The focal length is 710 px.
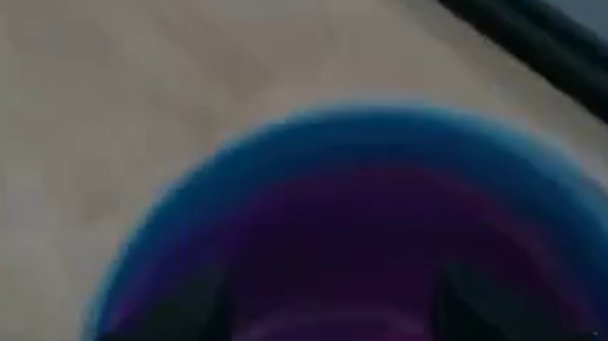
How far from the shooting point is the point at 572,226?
0.193 meters

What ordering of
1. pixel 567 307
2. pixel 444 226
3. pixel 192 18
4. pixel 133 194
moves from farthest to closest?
1. pixel 192 18
2. pixel 133 194
3. pixel 444 226
4. pixel 567 307

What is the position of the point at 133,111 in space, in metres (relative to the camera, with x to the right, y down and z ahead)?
(-0.084, -0.029, 0.341)

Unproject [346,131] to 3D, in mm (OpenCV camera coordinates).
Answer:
(12, -12, 216)

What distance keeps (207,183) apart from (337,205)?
4.2 centimetres

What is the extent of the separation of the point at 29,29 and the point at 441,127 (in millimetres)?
264

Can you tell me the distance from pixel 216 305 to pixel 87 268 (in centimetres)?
23.4

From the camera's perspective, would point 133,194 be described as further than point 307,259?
Yes

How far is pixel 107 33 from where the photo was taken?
0.368 metres

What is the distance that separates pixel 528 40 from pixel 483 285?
238mm

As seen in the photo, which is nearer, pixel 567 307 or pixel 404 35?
pixel 567 307

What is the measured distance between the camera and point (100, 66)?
1.173 feet

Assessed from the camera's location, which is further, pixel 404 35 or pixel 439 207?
pixel 404 35

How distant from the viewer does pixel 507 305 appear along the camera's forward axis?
0.292ft

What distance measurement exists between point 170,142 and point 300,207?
124 millimetres

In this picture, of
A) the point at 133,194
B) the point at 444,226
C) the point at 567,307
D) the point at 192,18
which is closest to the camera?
the point at 567,307

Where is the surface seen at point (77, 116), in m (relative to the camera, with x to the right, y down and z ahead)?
(-0.114, -0.027, 0.344)

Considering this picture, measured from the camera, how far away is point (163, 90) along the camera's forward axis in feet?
1.132

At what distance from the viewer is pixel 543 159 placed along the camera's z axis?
20.0 centimetres

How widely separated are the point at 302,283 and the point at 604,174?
5.57 inches

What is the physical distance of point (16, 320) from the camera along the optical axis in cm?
29.6

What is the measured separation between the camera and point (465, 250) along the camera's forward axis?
21.5cm

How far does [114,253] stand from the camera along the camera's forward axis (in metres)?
0.305
